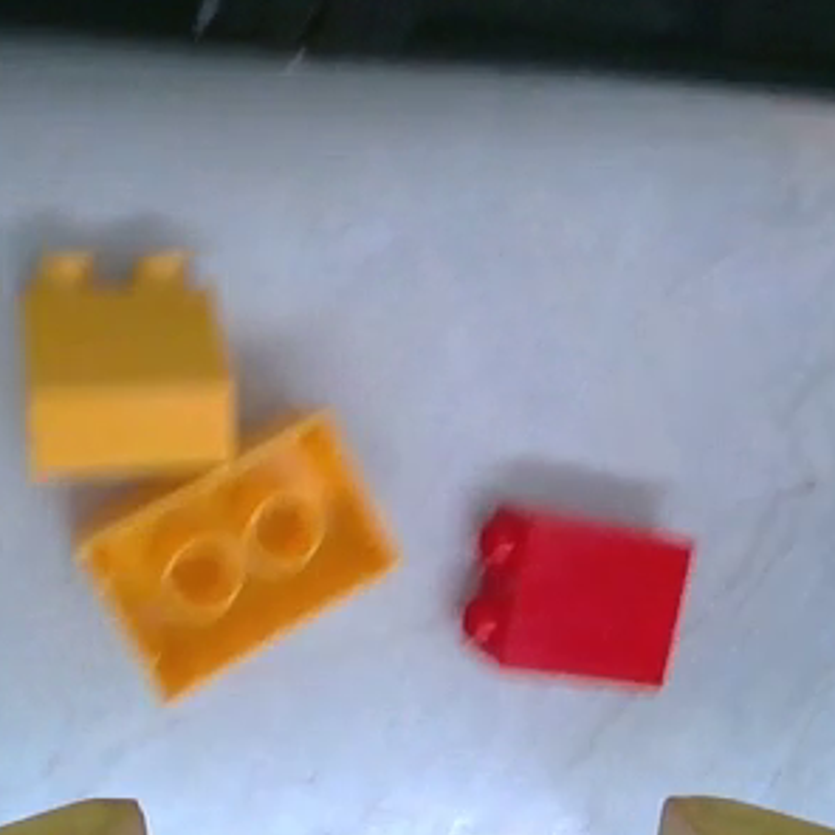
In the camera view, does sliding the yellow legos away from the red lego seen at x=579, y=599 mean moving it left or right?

Left

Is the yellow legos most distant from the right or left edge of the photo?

Right

